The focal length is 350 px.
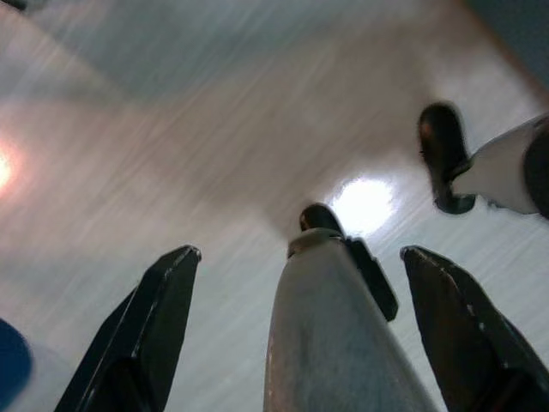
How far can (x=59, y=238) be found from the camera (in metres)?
0.60

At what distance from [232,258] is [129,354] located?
0.54 m

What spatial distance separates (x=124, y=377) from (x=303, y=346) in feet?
0.29

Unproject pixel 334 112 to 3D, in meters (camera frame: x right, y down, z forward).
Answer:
(0.092, -0.153, 0.566)

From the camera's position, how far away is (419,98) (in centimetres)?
56.6

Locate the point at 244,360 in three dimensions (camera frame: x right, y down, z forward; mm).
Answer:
(-59, 281, 638)

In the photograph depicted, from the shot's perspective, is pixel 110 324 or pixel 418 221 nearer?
pixel 110 324

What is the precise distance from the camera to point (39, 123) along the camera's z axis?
57.5cm

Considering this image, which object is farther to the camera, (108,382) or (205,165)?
(205,165)

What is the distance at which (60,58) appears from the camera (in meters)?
0.56

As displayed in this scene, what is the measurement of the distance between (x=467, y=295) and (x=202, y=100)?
0.54 meters

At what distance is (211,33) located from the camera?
548mm

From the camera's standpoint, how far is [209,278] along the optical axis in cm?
61.0

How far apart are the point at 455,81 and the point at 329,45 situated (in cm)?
21.3

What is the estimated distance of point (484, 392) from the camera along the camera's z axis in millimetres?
71

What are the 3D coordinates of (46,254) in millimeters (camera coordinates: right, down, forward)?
(-405, 85, 610)

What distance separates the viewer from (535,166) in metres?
0.29

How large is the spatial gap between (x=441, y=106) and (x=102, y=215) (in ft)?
1.91

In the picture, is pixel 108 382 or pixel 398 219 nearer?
pixel 108 382

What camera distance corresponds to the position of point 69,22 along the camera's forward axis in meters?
0.55

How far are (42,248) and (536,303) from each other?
34.54 inches
